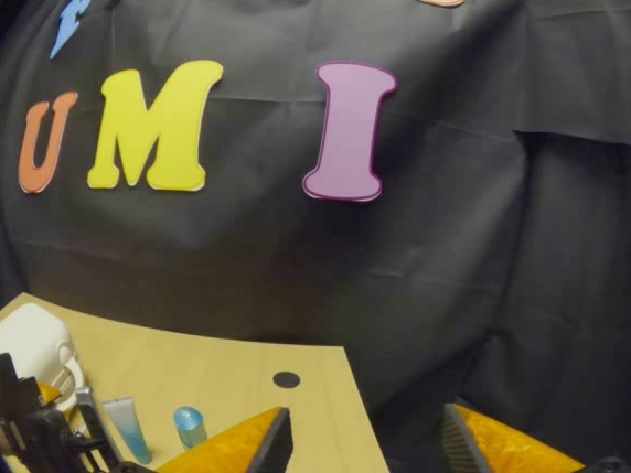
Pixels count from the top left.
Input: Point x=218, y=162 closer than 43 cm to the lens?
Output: No
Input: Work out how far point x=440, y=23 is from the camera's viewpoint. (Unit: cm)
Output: 70.9 cm.
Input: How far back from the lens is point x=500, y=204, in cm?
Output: 79.0 cm, roughly.
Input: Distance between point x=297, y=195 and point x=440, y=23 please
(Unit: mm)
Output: 601 mm
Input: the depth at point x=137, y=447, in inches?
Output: Approximately 14.3 in.
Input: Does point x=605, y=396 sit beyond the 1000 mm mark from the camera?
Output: No
